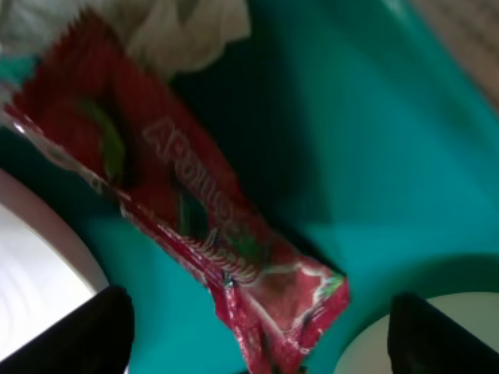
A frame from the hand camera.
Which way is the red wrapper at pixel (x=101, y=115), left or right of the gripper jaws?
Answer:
left
